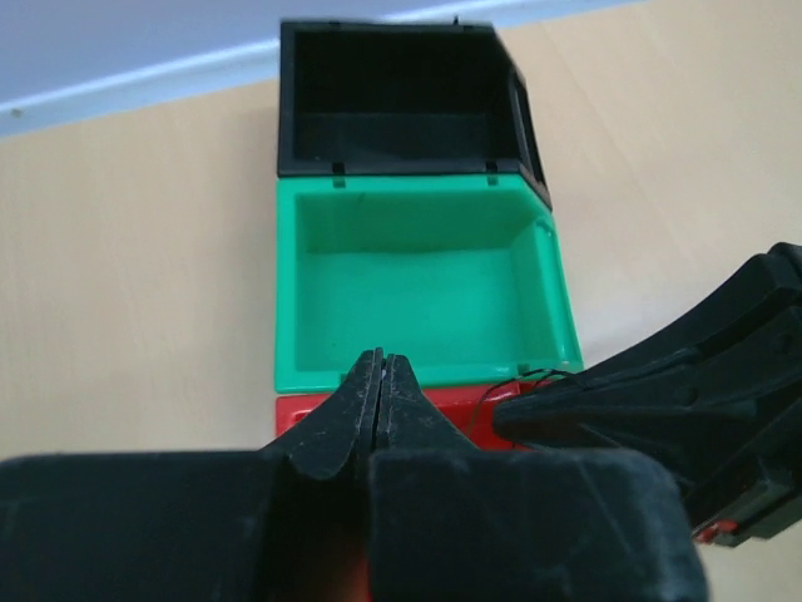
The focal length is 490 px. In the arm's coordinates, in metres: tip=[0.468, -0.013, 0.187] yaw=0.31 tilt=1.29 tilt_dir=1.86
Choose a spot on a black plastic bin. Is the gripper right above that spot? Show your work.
Black plastic bin: pixel (385, 99)
Spot straight below the gripper: (376, 440)
Gap right in the image ≈ 0.002 m
Gap up in the image ≈ 0.248 m
Image right, in the arm's axes = (cos(yaw), sin(yaw)) = (cos(0.31), sin(0.31)) = (0.952, 0.305)
Image up, in the arm's axes = (-sin(yaw), cos(yaw)) = (-0.305, 0.952)
Move = gap right × image right + gap up × image up = 0.002 × (0.952, 0.305) + 0.248 × (-0.305, 0.952) = (-0.074, 0.237) m
Target = tip + move = (0.468, -0.013) + (-0.074, 0.237) = (0.394, 0.224) m
Length of the move = √((-0.074)² + 0.237²) = 0.248 m
Lined up (within 0.02 m)? 0.248 ≥ 0.02, so no
